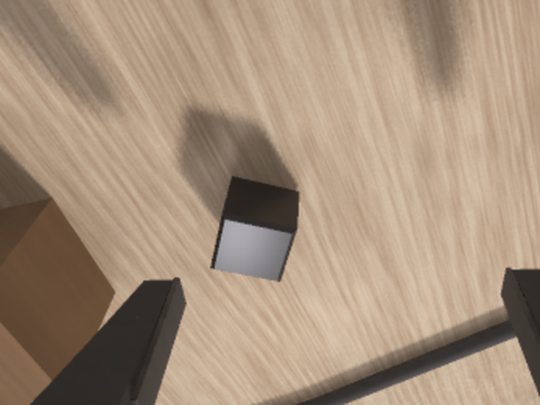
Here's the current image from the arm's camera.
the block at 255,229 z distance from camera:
5.1 in
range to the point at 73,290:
6.0 in
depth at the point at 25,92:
5.3 in
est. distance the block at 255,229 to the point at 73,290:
2.3 in
